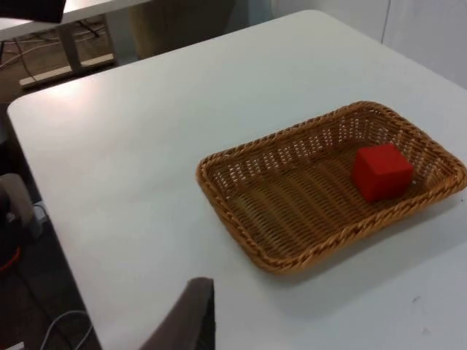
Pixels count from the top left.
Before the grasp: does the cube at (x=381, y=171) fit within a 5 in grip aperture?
Yes
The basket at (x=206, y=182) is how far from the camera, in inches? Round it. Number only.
21
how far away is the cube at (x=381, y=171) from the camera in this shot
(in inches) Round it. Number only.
21
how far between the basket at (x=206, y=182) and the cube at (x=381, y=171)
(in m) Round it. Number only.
0.21
